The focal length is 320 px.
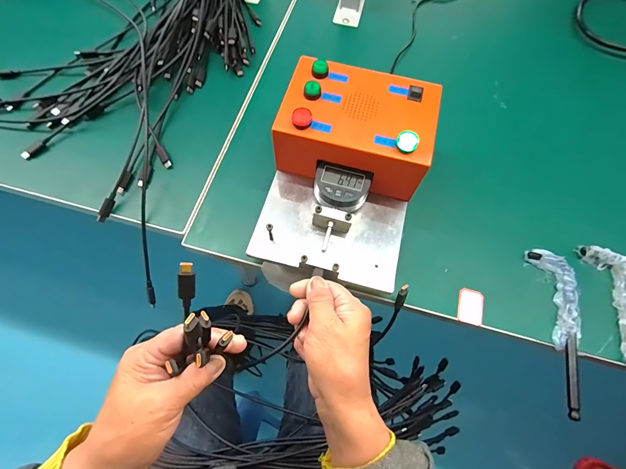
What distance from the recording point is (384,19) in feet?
1.696

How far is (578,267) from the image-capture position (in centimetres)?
36.0

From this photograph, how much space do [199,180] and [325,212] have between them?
0.163 m

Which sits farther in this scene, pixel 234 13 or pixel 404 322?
pixel 404 322

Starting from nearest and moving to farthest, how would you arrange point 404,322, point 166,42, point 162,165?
point 162,165, point 166,42, point 404,322

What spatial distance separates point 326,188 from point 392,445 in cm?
22.3

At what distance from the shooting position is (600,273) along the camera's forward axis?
0.355m

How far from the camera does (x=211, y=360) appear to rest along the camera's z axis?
0.784 feet

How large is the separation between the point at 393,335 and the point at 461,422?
45.5 cm

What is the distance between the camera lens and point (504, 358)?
1.231 meters

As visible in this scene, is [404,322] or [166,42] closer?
[166,42]

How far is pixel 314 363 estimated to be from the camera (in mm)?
244

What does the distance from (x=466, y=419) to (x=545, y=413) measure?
0.293 metres

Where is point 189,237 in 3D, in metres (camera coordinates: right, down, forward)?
(-0.134, 0.004, 0.351)

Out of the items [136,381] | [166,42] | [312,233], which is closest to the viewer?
[136,381]

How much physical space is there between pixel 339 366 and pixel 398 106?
9.75 inches

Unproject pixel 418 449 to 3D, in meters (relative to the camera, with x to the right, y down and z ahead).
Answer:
(0.083, 0.170, 0.256)

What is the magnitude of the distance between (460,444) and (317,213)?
132.1cm

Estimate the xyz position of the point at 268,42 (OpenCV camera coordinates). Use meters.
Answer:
(-0.066, -0.284, 0.478)

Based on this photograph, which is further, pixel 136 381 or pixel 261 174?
pixel 261 174

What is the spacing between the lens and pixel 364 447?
0.778 feet

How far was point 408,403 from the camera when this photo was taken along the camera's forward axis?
43.9 cm

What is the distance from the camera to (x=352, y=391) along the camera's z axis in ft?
0.787
